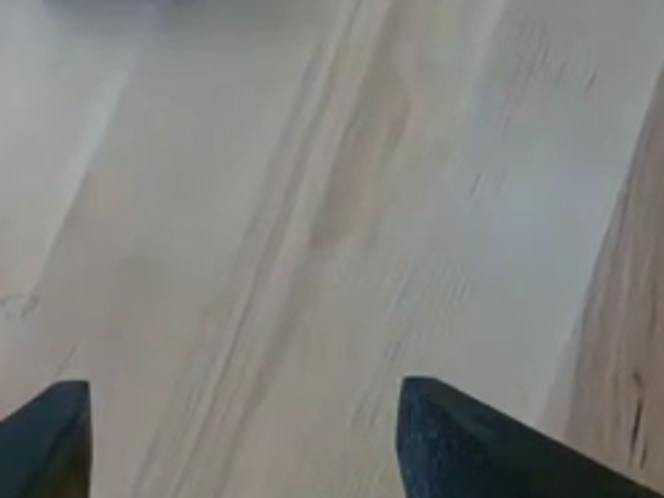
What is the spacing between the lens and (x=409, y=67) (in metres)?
0.25

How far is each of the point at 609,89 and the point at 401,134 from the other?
0.184ft

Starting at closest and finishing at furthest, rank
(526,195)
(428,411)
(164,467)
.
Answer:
(428,411)
(164,467)
(526,195)

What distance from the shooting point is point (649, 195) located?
9.50 inches

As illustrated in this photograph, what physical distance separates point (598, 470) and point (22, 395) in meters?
0.17

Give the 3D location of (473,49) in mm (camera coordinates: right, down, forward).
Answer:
(37, -55, 249)

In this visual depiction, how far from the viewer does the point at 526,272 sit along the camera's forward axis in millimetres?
235

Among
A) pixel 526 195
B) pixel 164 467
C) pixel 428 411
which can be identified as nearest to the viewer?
pixel 428 411

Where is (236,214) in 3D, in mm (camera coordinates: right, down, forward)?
(-27, -9, 236)

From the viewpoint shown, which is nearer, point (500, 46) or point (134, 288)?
point (134, 288)

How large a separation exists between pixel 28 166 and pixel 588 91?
0.507 ft

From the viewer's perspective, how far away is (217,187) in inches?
9.33

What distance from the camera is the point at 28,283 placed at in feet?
0.75

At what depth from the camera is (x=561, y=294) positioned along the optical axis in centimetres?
23.4

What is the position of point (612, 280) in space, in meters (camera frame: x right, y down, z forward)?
(0.070, 0.008, 0.235)

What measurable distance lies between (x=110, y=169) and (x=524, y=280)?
0.12 metres

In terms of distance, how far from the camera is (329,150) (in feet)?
0.79

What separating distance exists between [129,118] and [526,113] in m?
0.11

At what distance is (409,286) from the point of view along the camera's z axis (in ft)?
0.76

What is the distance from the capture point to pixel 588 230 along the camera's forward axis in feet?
0.78

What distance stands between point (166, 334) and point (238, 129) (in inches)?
2.39

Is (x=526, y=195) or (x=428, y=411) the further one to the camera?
(x=526, y=195)
